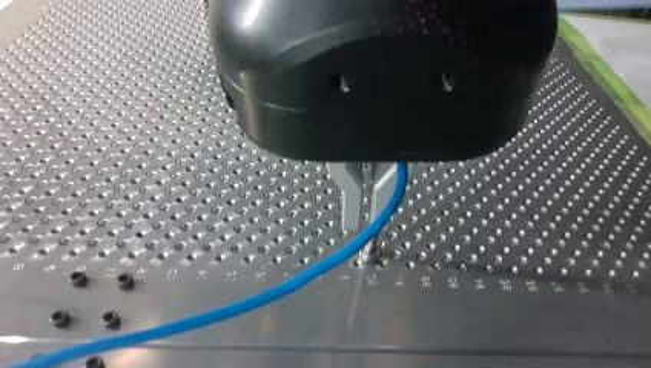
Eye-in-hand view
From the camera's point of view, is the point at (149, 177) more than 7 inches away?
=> Yes
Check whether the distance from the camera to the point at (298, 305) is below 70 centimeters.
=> Yes
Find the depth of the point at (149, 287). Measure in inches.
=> 12.3 inches
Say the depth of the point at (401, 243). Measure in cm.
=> 36.7 centimeters
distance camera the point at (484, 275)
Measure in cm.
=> 35.0 centimeters
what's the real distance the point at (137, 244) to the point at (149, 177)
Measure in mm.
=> 81 millimeters
